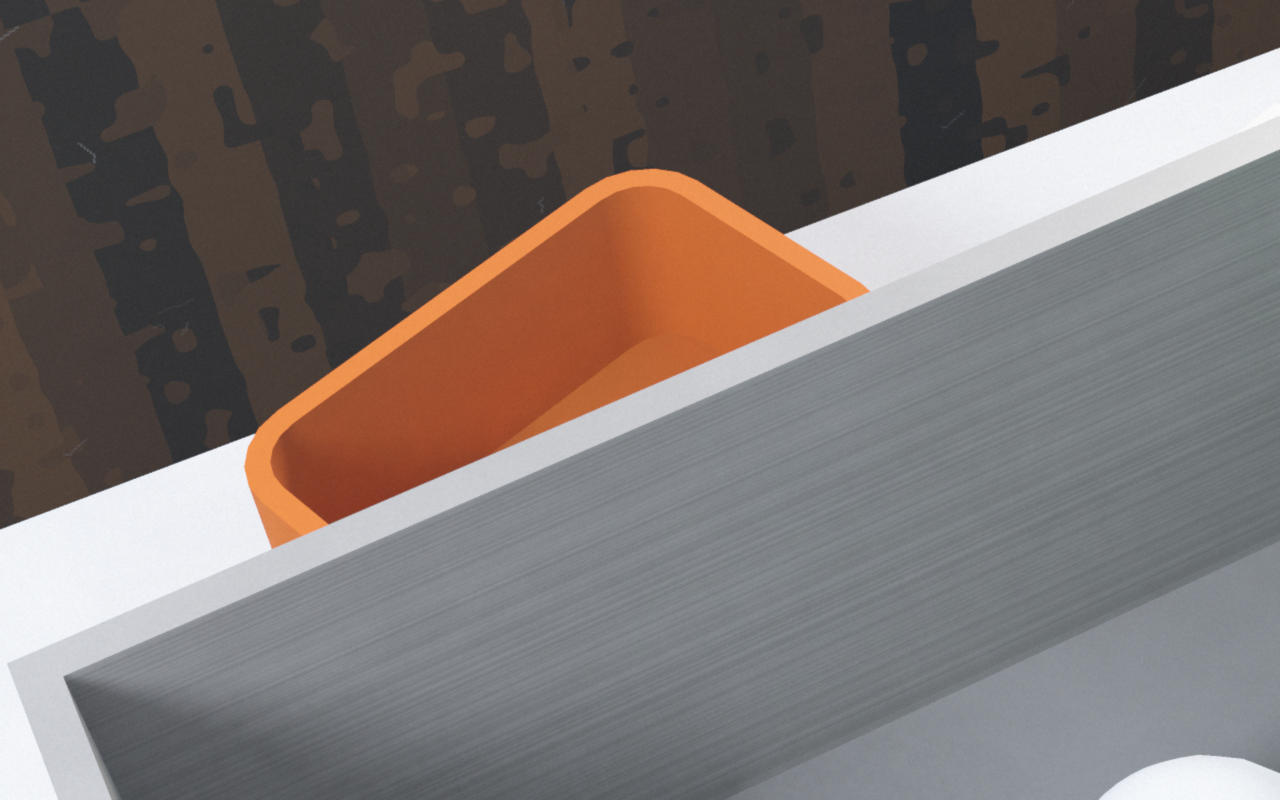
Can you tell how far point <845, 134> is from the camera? ~38.4 inches.
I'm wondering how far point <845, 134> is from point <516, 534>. ~19.9 inches.
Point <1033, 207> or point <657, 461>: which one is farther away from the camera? Point <1033, 207>.
